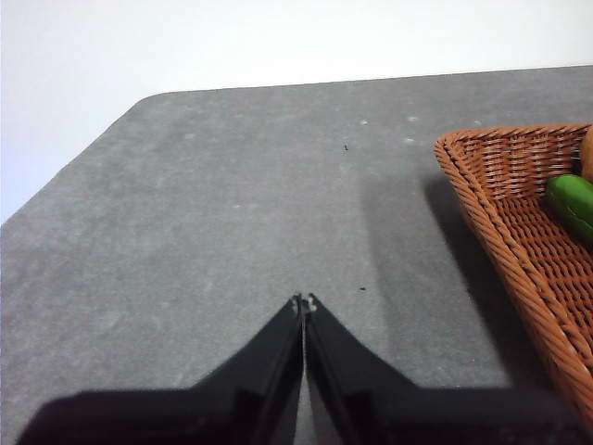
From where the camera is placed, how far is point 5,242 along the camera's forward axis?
379 millimetres

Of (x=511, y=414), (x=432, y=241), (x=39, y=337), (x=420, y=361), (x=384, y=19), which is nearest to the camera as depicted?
(x=511, y=414)

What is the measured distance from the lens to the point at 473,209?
26.7 centimetres

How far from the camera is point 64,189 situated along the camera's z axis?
45.5 centimetres

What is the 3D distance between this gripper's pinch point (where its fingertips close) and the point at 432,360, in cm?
14.6

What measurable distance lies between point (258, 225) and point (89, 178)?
0.758 feet

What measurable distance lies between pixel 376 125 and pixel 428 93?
0.496ft

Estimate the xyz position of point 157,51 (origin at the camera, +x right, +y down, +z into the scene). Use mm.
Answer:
(-241, -285, 701)

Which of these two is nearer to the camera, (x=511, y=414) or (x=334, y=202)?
(x=511, y=414)

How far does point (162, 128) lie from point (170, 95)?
0.538 feet

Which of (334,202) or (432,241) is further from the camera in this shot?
(334,202)

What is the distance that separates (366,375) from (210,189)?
37.4 cm

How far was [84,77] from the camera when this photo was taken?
72.5 cm

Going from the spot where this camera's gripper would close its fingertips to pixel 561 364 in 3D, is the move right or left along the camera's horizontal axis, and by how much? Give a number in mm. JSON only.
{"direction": "right", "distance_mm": 104}

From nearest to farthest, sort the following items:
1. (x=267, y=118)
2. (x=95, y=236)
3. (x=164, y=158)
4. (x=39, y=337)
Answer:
1. (x=39, y=337)
2. (x=95, y=236)
3. (x=164, y=158)
4. (x=267, y=118)

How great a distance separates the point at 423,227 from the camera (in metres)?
0.353

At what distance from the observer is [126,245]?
0.361 metres

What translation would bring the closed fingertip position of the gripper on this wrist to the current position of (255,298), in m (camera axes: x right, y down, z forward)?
(-0.034, 0.026, 0.165)

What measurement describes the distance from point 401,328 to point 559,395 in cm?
8.8

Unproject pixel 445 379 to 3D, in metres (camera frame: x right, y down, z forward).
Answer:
(0.079, 0.087, 0.235)

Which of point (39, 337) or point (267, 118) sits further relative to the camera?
point (267, 118)

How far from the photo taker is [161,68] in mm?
715

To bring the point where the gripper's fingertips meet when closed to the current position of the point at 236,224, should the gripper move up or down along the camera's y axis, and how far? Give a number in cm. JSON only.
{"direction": "up", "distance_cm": 2.5}

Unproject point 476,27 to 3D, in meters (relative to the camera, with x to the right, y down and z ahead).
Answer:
(0.275, -0.310, 0.670)

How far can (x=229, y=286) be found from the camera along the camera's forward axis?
0.310 meters

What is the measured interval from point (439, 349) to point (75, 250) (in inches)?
11.81

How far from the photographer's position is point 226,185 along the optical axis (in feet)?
1.438
